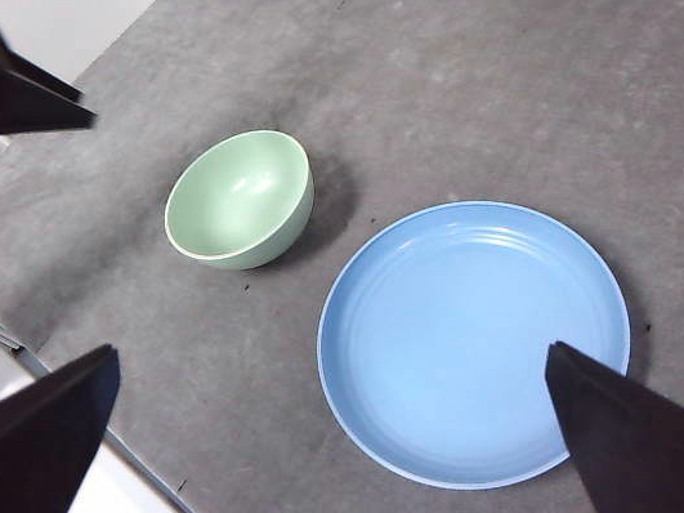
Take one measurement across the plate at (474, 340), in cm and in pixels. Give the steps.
Actual size ≈ 19.6 cm
Edges: (382, 464), (556, 222)
Size in the image = √((556 − 382)² + (464 − 222)²) = 298 px
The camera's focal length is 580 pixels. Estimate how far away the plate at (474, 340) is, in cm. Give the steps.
Distance = focal length × actual size / size in the image = 580 × 19.6 / 298 = 38.1 cm
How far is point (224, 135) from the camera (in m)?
0.62
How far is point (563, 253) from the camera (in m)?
0.39
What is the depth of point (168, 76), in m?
0.73
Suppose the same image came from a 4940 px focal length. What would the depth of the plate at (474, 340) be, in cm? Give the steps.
Distance = focal length × actual size / size in the image = 4940 × 19.6 / 298 = 324.9 cm
